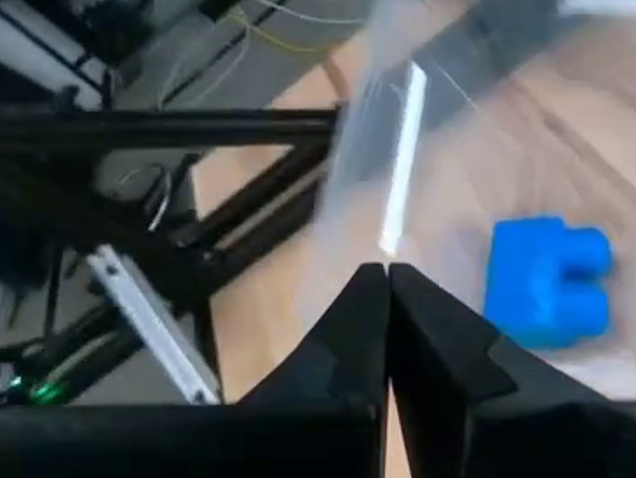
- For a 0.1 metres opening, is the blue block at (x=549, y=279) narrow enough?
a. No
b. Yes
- b
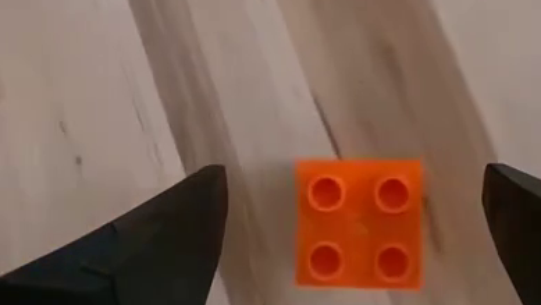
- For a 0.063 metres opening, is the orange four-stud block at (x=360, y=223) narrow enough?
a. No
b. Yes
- b
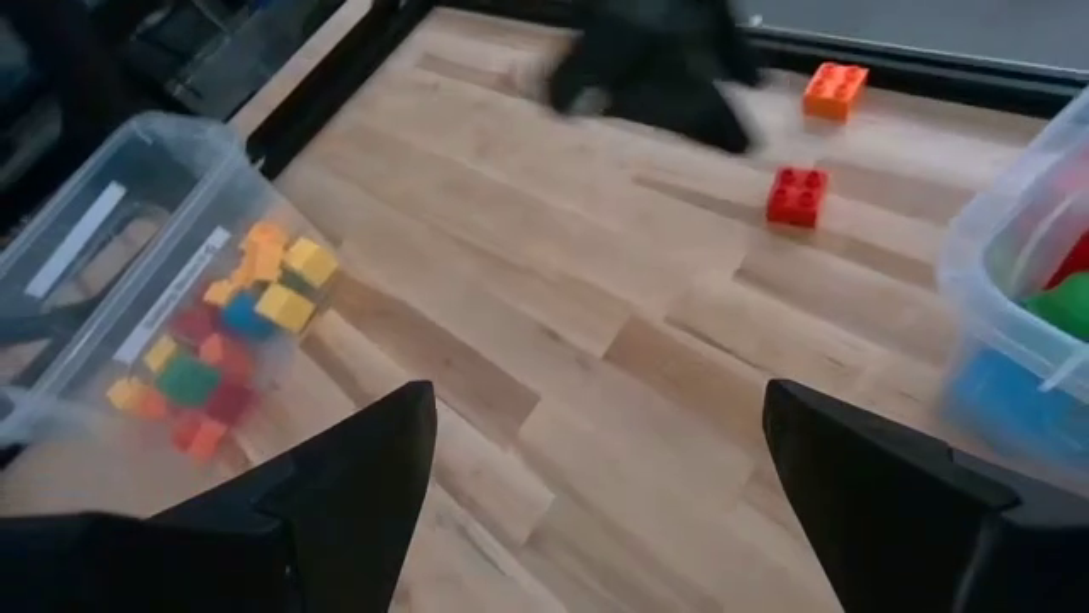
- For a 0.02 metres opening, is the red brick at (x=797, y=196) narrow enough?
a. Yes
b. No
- b
